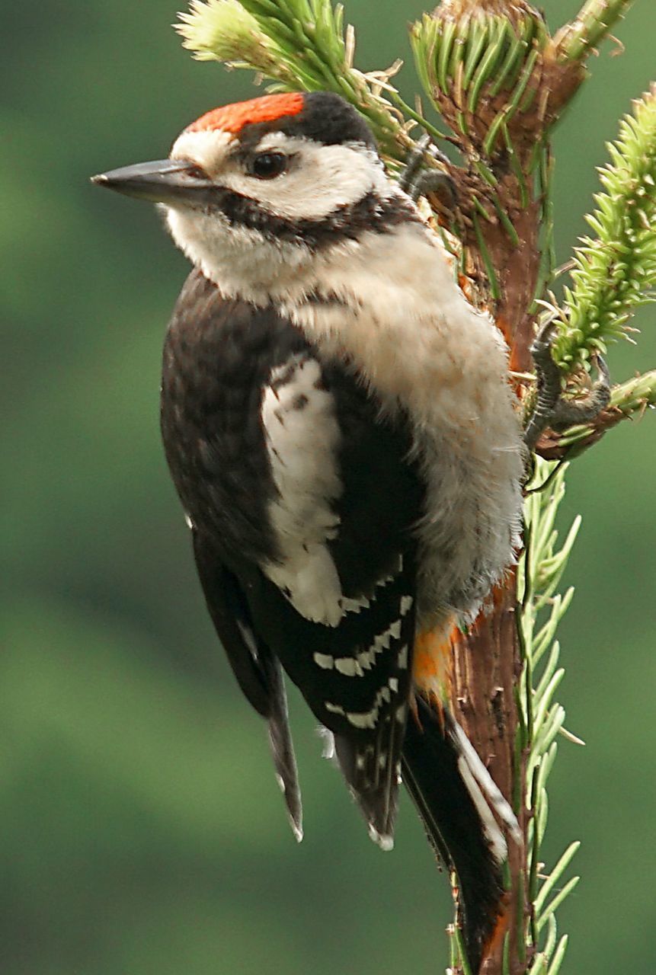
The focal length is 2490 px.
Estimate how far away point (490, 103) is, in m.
0.526
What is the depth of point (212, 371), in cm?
55.5
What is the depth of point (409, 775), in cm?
57.9
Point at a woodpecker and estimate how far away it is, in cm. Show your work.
Position in the image: (339, 455)
Endpoints: (257, 100), (475, 967)
Span in pixels = √((475 − 257)² + (967 − 100)²) = 894 px
Real span ≈ 20.0 cm
Depth = focal length × real span / span in pixels = 2490 × 20.0 / 894 = 55.7 cm
